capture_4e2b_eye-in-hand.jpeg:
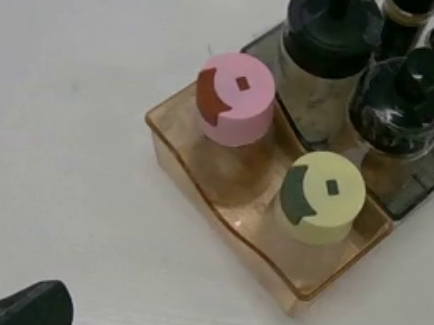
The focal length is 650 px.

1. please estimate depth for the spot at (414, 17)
Roughly 45.4 centimeters from the viewpoint.
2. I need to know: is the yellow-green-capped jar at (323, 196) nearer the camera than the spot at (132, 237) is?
Yes.
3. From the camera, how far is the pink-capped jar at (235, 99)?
Estimated at 38.4 centimeters.
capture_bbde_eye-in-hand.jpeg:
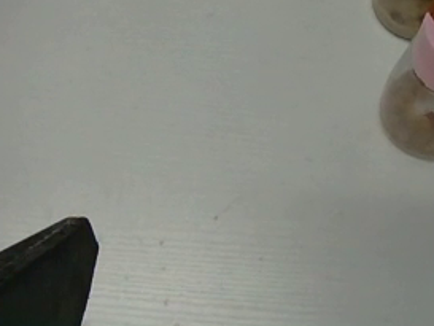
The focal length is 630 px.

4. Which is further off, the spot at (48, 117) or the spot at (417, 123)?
The spot at (48, 117) lies farther out.
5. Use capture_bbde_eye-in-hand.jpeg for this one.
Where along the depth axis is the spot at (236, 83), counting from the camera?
Its depth is about 40.8 centimeters.
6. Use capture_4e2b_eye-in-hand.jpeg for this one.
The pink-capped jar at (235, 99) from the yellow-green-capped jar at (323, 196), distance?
They're about 7.9 centimeters apart.
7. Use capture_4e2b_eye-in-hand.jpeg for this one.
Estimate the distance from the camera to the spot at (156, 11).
Its depth is about 55.1 centimeters.
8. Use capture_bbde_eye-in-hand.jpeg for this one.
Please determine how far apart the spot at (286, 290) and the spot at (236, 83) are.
Roughly 13.6 centimeters in a straight line.
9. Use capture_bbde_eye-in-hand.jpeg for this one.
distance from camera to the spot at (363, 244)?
It's 36.5 centimeters away.
